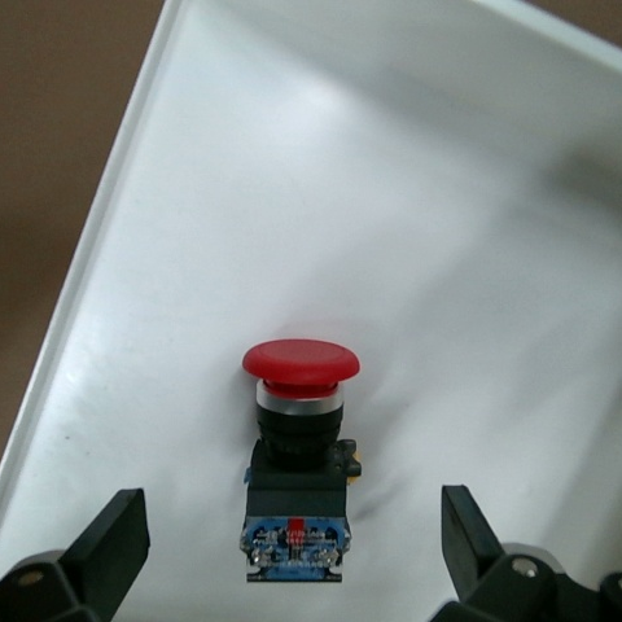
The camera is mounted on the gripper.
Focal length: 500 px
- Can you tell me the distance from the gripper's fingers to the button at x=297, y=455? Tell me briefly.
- Around 1.3cm to the button at x=297, y=455.
